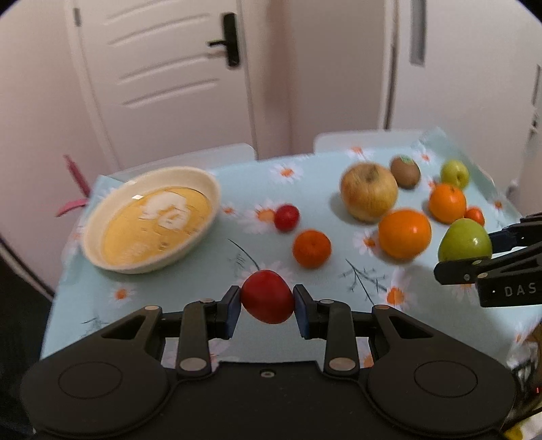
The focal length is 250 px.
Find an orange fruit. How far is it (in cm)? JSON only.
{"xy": [403, 229], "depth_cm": 22.7}
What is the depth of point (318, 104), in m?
0.789
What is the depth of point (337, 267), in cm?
25.4
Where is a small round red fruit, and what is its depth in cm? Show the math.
Pixel: (287, 216)
Edges: (286, 204), (286, 232)
Size in pixels = 232 - 204 = 28 px
Physical size: about 3.2 cm
Distance from the camera = focal length * physical size / size in pixels = 250 * 3.2 / 28 = 28.6 cm
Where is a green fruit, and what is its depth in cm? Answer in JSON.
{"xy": [465, 239], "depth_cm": 14.7}
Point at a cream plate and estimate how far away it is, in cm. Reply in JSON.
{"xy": [119, 205], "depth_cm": 34.2}
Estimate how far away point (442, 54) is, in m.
0.355
